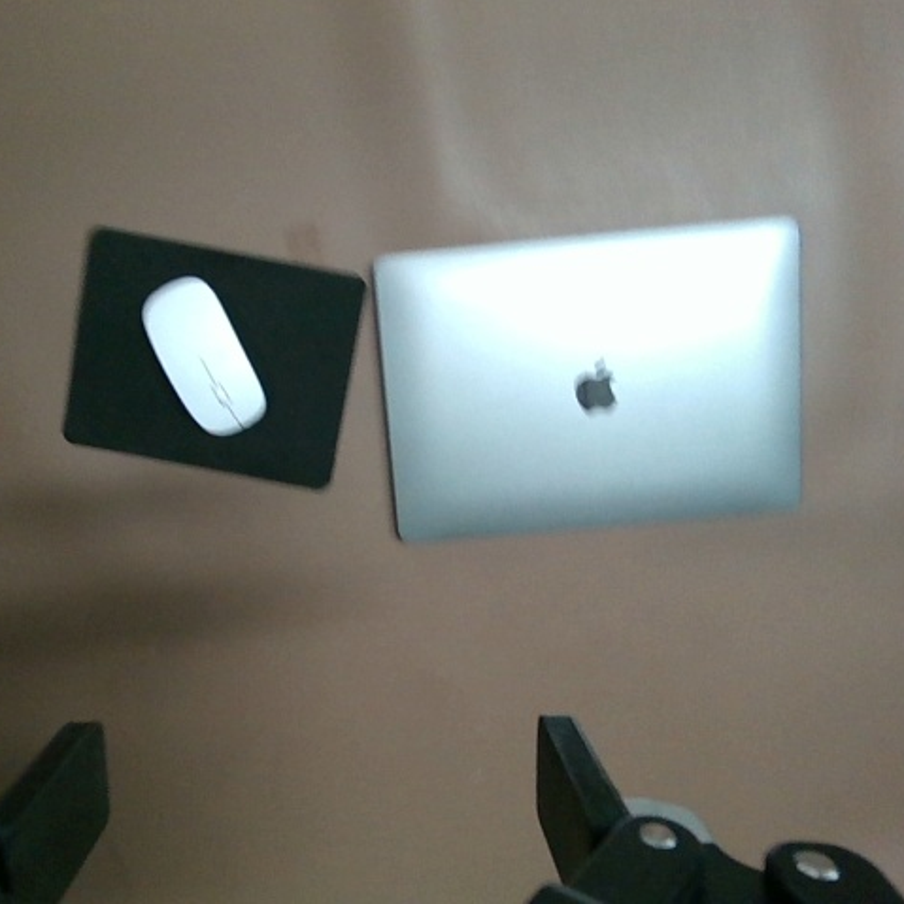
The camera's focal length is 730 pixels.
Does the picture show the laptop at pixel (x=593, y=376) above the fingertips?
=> yes
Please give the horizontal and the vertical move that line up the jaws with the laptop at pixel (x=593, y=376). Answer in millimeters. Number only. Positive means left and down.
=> -171, -90
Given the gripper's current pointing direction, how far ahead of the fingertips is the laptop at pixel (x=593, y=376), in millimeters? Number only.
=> 377
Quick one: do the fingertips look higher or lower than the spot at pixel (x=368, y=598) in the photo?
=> lower
